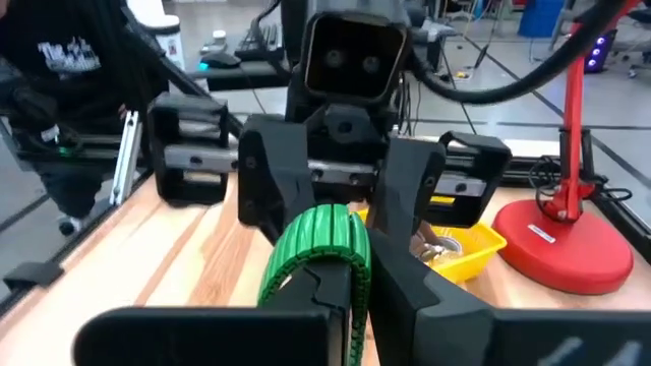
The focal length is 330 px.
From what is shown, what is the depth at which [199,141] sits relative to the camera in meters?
0.17

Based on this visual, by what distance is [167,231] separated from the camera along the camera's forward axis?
0.46 meters

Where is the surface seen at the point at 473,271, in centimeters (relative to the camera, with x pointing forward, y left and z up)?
(36.6, -16.4, -9.8)

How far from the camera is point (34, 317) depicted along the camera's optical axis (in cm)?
34.8

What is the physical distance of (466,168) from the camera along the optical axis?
18.2cm

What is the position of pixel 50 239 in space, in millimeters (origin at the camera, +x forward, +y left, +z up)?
(1675, 1407, -283)

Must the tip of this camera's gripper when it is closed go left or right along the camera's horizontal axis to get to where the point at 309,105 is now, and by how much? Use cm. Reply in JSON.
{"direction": "left", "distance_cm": 1.9}

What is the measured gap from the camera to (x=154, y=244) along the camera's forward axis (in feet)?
1.44

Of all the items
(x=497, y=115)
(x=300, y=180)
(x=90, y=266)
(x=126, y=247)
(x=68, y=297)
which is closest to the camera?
(x=300, y=180)

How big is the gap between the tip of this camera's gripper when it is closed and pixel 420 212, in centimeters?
6.9

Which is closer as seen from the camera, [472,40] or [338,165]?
[338,165]

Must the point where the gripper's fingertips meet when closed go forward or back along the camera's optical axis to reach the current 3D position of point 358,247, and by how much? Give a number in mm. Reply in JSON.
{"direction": "back", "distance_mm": 30}

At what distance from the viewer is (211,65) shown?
928 mm

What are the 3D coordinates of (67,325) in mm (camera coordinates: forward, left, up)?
(340, 267, -147)

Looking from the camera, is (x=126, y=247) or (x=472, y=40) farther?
(x=472, y=40)

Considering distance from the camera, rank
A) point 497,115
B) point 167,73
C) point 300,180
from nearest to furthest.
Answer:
point 300,180, point 167,73, point 497,115

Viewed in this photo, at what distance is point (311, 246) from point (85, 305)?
15.84 inches

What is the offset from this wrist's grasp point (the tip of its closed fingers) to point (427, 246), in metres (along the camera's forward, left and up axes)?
(0.257, -0.102, -0.051)

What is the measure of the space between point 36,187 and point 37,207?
0.884 feet

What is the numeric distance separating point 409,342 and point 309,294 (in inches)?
0.81

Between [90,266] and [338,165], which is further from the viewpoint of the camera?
[90,266]

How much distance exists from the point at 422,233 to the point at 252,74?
0.72 meters

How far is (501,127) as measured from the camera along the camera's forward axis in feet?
9.07

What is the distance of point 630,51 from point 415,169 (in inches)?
219.53

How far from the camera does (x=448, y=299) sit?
6.1cm

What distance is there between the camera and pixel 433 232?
383 mm
